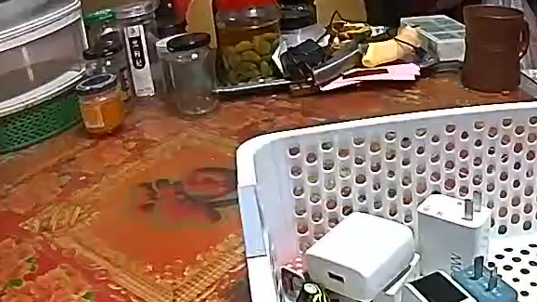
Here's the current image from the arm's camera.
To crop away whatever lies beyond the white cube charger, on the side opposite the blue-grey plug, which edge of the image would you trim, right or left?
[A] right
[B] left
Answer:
[B] left
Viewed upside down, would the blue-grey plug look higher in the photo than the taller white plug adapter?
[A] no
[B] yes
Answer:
[B] yes
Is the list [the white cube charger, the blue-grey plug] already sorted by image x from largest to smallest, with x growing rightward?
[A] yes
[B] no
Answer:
[B] no
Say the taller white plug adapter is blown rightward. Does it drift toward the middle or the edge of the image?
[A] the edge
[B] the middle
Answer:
[A] the edge
